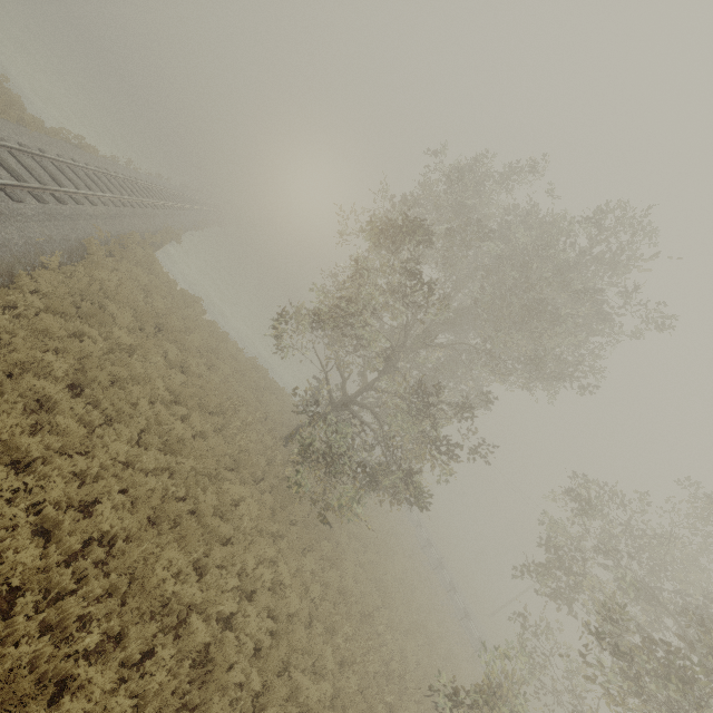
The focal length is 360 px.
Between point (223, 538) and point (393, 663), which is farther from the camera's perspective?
point (393, 663)

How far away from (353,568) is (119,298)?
13.9 metres

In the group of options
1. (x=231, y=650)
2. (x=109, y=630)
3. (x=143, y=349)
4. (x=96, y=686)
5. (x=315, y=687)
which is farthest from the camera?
(x=143, y=349)

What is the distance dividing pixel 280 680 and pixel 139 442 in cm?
647

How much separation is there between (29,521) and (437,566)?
29.6m

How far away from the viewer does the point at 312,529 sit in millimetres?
14305

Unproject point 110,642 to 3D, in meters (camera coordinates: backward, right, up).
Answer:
(-5.81, -4.00, -4.66)

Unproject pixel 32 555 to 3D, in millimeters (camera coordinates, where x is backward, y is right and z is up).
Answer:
(-5234, -4752, -2920)

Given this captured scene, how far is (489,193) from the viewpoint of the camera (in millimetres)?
15250

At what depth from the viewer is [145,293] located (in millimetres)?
15531

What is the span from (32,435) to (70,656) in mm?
3614

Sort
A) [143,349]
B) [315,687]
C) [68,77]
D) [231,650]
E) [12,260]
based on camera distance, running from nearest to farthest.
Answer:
[231,650] → [315,687] → [12,260] → [143,349] → [68,77]

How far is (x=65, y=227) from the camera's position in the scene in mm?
12250

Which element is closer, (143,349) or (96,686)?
(96,686)

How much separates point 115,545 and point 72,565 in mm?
1036

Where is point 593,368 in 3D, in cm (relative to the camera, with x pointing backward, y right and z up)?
(-1576, 1046, -52)

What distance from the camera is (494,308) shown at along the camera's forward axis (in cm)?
1402

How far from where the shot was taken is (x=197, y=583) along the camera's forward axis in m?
7.96

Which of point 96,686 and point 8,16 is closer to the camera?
point 96,686

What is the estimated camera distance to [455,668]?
17.6 meters
